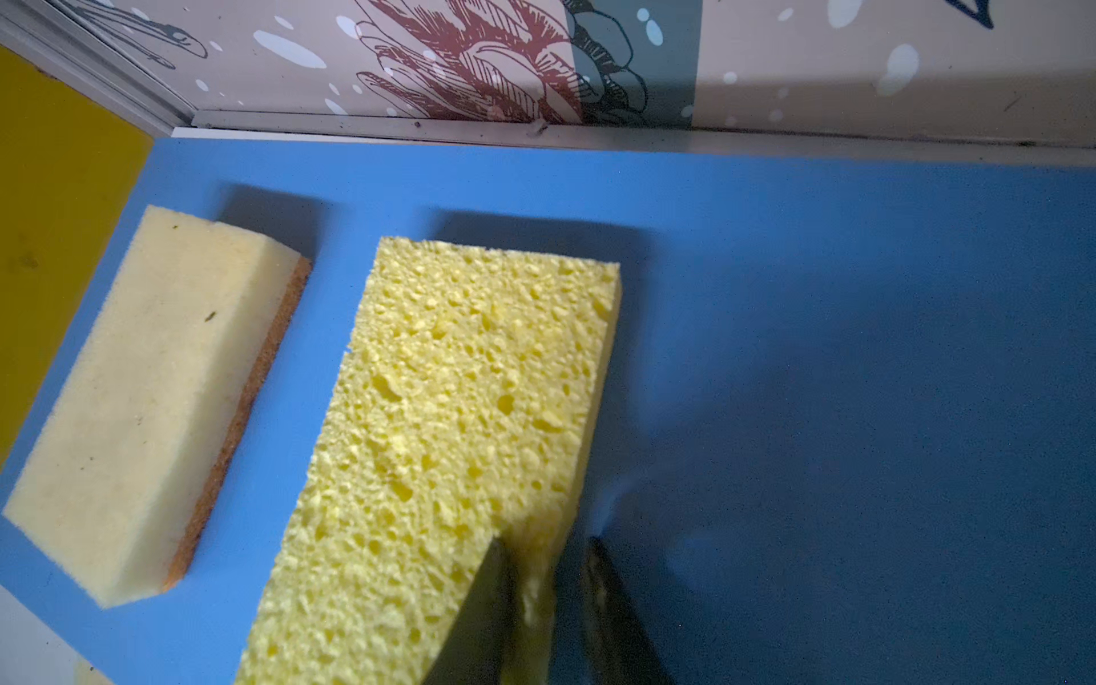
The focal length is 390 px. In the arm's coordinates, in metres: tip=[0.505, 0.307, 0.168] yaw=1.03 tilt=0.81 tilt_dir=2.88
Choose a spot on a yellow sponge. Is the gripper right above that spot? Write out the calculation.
Yellow sponge: at (467, 385)
Spot straight below the gripper: (542, 556)
Offset right in the image: about -0.016 m
Offset up in the image: about 0.038 m
Image right, in the arm's axes = (cos(yaw), sin(yaw)) = (cos(1.03), sin(1.03)) = (0.515, 0.857)
Image up, in the arm's axes = (-sin(yaw), cos(yaw)) = (-0.857, 0.515)
Move = offset right * image right + offset up * image up = -0.016 * (0.515, 0.857) + 0.038 * (-0.857, 0.515) = (-0.041, 0.006) m
Target = tip + move = (0.505, 0.307) + (-0.041, 0.006) = (0.464, 0.313) m
Distance to move = sqrt((-0.041)^2 + 0.006^2) = 0.041 m
Lined up (within 0.02 m)? 0.041 >= 0.02, so no
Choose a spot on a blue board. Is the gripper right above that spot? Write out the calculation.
Blue board: at (829, 355)
Spot straight below the gripper: (542, 556)
Offset right in the image: about 0.071 m
Offset up in the image: about 0.044 m
Image right, in the arm's axes = (cos(yaw), sin(yaw)) = (cos(1.03), sin(1.03)) = (0.515, 0.857)
Image up, in the arm's axes = (-sin(yaw), cos(yaw)) = (-0.857, 0.515)
Move = offset right * image right + offset up * image up = 0.071 * (0.515, 0.857) + 0.044 * (-0.857, 0.515) = (-0.001, 0.084) m
Target = tip + move = (0.505, 0.307) + (-0.001, 0.084) = (0.504, 0.391) m
Distance to move = sqrt((-0.001)^2 + 0.084^2) = 0.084 m
Lined up (within 0.02 m)? 0.084 >= 0.02, so no
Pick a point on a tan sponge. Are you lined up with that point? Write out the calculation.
Tan sponge: at (160, 385)
Spot straight below the gripper: (542, 556)
Offset right in the image: about -0.129 m
Offset up in the image: about 0.045 m
Image right, in the arm's axes = (cos(yaw), sin(yaw)) = (cos(1.03), sin(1.03)) = (0.515, 0.857)
Image up, in the arm's axes = (-sin(yaw), cos(yaw)) = (-0.857, 0.515)
Move = offset right * image right + offset up * image up = -0.129 * (0.515, 0.857) + 0.045 * (-0.857, 0.515) = (-0.105, -0.087) m
Target = tip + move = (0.505, 0.307) + (-0.105, -0.087) = (0.400, 0.220) m
Distance to move = sqrt((-0.105)^2 + (-0.087)^2) = 0.136 m
Lined up (within 0.02 m)? 0.136 >= 0.02, so no
